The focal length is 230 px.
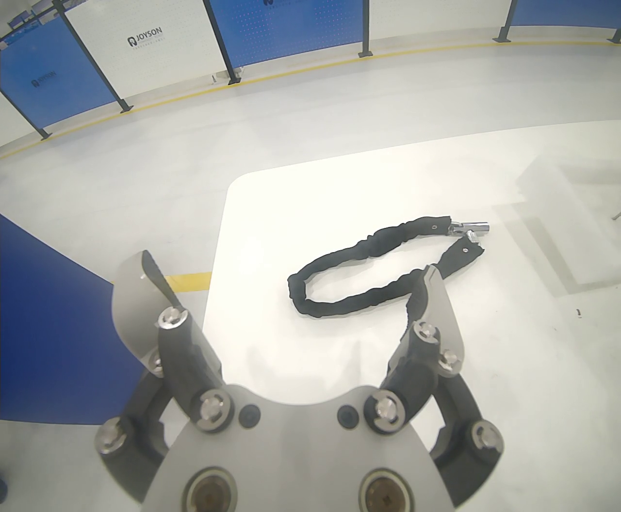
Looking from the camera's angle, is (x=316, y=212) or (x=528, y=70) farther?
(x=528, y=70)

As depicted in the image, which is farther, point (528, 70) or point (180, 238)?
point (528, 70)

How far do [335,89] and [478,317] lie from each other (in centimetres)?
235.8

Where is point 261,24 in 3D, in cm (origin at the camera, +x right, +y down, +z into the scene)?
(-39.3, -227.1, 213.7)

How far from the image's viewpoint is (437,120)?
5.148 ft

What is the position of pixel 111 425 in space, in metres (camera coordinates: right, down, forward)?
(-0.060, 0.053, 0.067)

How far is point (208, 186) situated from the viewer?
1573 millimetres

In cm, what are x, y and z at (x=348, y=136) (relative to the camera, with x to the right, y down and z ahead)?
(33.1, -84.0, 162.5)

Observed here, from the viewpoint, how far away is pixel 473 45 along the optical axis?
7.104 ft

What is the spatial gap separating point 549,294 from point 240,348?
40.3cm

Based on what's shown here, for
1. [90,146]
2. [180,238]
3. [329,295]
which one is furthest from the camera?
[90,146]

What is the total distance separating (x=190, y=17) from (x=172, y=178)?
1761 millimetres

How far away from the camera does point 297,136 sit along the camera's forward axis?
1.728m

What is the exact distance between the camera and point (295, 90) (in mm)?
2161

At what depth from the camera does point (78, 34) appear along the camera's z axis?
201.4 centimetres

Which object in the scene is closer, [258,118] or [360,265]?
[360,265]

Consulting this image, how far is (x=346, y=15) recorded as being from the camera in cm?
208.3

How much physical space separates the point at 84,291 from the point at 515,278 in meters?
0.971

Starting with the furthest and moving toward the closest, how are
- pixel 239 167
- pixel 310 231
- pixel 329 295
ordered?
pixel 239 167
pixel 310 231
pixel 329 295

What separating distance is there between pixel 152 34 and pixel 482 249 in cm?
336.0

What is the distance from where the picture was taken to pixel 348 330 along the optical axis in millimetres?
296

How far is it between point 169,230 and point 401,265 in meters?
1.441

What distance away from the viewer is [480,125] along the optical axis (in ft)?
4.856
